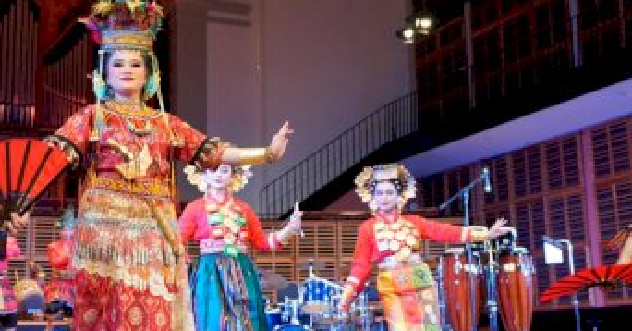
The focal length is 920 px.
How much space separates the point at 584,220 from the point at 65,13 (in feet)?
27.5

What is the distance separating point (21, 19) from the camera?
13.8 m

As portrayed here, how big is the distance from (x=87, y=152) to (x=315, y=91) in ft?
36.9

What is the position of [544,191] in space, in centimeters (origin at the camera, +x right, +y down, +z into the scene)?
(326, 37, 1342)

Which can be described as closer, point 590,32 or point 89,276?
point 89,276

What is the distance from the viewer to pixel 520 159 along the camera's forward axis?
13912 mm

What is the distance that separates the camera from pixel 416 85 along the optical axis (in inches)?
612

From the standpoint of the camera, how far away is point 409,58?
51.8 ft

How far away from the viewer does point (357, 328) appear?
384 inches

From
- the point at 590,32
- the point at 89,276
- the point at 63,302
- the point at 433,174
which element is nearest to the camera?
the point at 89,276

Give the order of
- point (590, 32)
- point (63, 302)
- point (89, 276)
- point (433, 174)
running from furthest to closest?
point (433, 174)
point (590, 32)
point (63, 302)
point (89, 276)

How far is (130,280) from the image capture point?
3.36 m

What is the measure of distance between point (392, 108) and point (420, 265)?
9.43 meters

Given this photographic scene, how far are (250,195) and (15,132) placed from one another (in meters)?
3.62

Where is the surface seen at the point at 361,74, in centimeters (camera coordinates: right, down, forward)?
(74, -149, 1520)

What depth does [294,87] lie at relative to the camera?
47.7 ft

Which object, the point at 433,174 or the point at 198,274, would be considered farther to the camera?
the point at 433,174

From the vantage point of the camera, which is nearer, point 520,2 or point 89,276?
point 89,276

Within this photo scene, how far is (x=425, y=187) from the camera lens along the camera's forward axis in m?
15.4

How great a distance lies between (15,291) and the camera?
855 cm

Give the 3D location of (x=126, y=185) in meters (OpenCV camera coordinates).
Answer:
(-0.73, 0.08, 3.51)

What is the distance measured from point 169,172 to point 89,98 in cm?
1075

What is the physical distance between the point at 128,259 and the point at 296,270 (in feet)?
30.3
